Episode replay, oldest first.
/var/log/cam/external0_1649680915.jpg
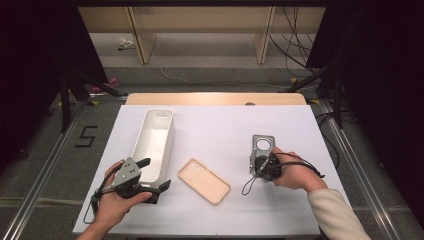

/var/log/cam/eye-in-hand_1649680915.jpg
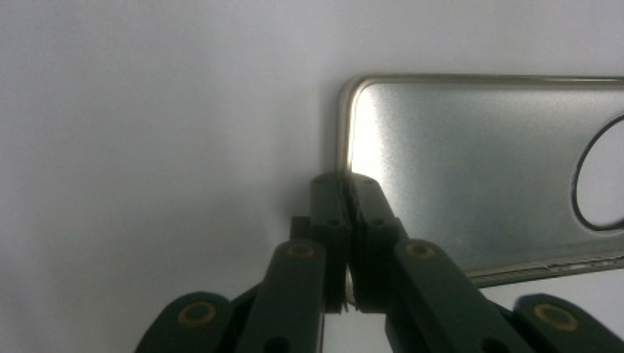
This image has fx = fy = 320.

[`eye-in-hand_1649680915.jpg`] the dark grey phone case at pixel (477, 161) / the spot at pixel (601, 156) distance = 7 cm
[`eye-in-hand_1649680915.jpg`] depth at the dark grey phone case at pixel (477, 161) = 10 cm
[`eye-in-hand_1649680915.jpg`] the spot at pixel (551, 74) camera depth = 12 cm
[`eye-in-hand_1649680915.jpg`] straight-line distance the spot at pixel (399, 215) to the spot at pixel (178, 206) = 7 cm
